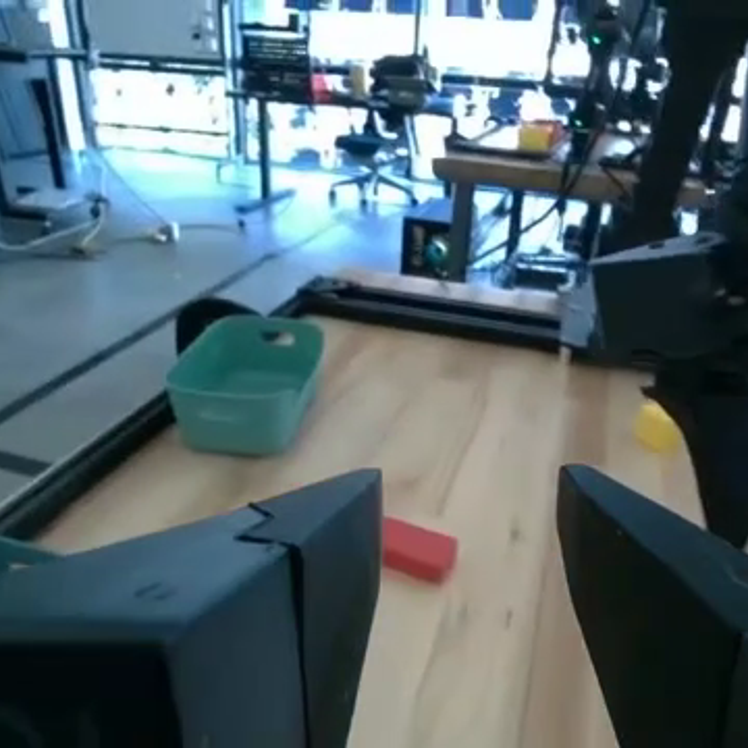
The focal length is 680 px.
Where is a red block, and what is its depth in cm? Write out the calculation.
Position in the image: (420, 549)
Edge pixels: (408, 575), (424, 527)
Span in pixels = sqrt((424 - 408)^2 + (575 - 527)^2) = 51 px
Real span: about 3.2 cm
Depth = focal length * real span / span in pixels = 680 * 3.2 / 51 = 42.7 cm
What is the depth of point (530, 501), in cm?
50.3
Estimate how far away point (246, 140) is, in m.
4.929
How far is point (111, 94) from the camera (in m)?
4.868
